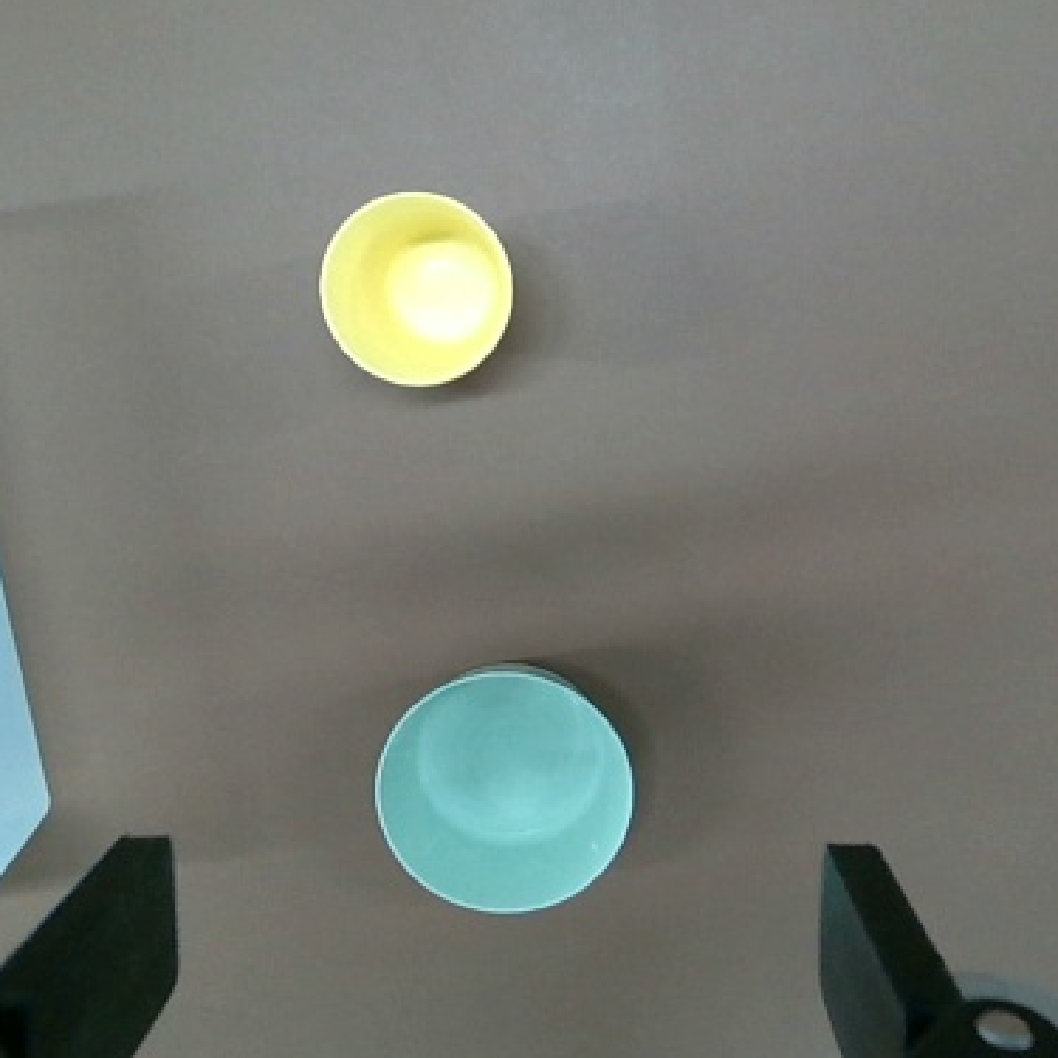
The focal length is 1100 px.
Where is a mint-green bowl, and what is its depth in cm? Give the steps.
Location: (503, 774)
Opposite edges: (416, 879), (592, 703)
Span in the image = √((592 - 416)² + (879 - 703)²) = 249 px
Physical span ≈ 11.9 cm
Depth = focal length × physical span / span in the image = 1100 × 11.9 / 249 = 52.6 cm
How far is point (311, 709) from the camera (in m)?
0.551
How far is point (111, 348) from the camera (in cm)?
51.8
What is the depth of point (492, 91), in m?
0.496
